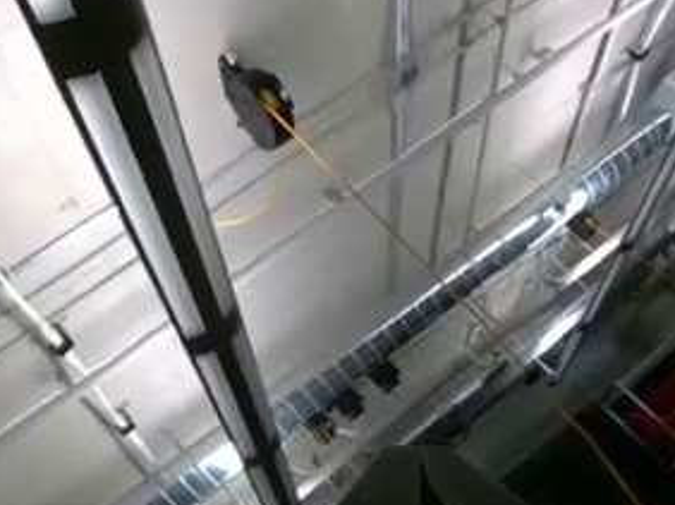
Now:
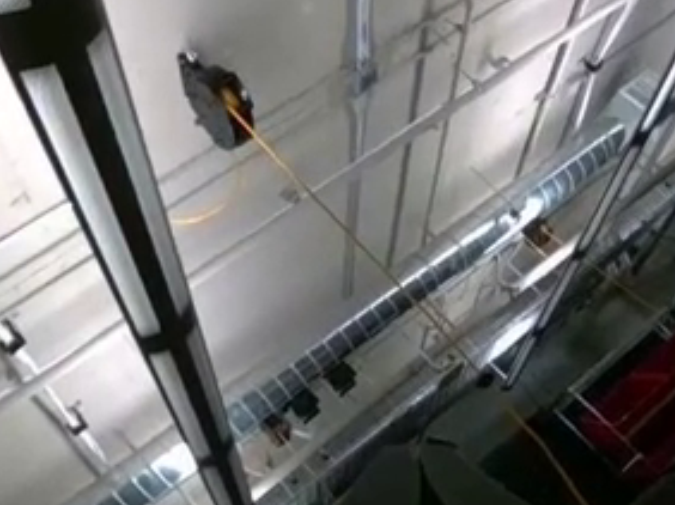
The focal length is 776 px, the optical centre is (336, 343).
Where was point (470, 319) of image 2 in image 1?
[515, 315]
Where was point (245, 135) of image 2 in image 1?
[286, 135]
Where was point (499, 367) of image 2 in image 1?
[545, 363]
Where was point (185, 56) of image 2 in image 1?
[225, 58]
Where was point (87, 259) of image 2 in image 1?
[133, 262]
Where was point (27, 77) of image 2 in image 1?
[73, 85]
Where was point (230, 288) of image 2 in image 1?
[274, 288]
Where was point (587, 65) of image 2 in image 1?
[632, 54]
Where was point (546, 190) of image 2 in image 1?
[591, 182]
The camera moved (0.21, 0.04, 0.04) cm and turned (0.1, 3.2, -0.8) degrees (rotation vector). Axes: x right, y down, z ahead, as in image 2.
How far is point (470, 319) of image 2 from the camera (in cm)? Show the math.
Same point in image 1: (515, 315)
Lens distortion: small
Without the rotation = (515, 315) rotated by (-0.1, -3.2, 0.8) degrees = (470, 319)
Parallax in x = 470 - 470 = 0 px, too small to triangulate
Depth ≈ 528.4 cm
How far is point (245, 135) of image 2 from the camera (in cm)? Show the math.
Same point in image 1: (286, 135)
Lens distortion: small
Without the rotation = (286, 135) rotated by (-0.1, -3.2, 0.8) degrees = (245, 134)
Parallax in y = 134 - 135 = -1 px, too small to triangulate
Depth ≈ 281.4 cm
